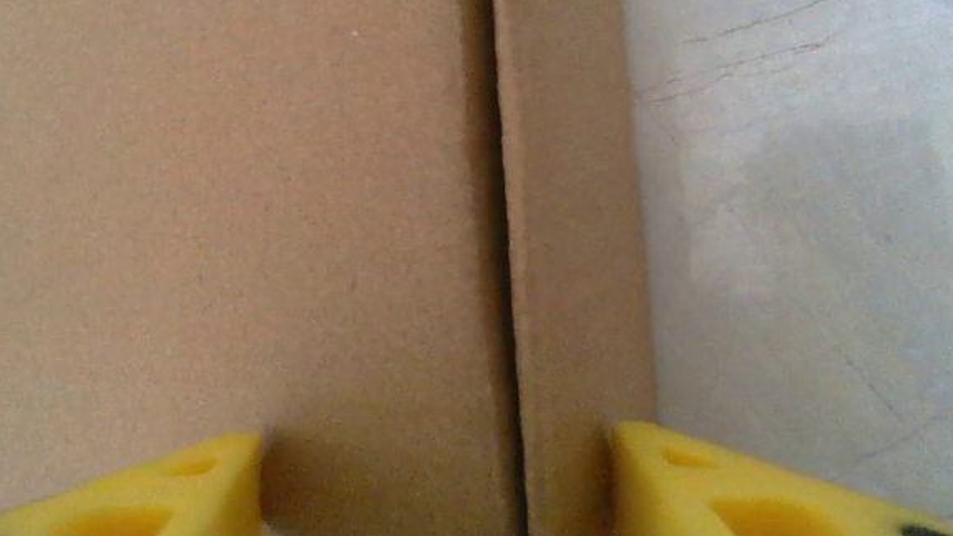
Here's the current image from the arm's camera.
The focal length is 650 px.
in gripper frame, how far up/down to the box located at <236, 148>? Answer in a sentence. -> In the end effector's frame, the vertical correction needed to align with the box located at <236, 148> is 1.6in up.
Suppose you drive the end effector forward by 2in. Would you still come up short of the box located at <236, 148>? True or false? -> False
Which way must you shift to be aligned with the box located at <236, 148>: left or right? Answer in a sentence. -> In the photo, the box located at <236, 148> is found to the left of the gripper.
